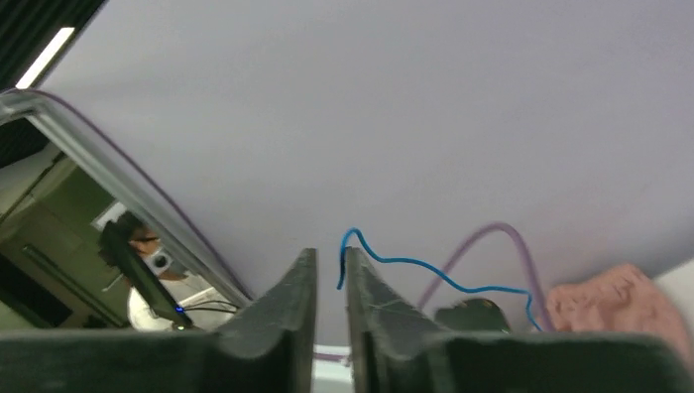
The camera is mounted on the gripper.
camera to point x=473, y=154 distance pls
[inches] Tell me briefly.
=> 28.3 in.
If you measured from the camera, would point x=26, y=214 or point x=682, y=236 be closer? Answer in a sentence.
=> That's point x=682, y=236.
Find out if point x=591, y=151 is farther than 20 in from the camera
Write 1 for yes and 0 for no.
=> 1
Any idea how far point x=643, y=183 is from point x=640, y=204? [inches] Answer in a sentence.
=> That's roughly 1.6 in.
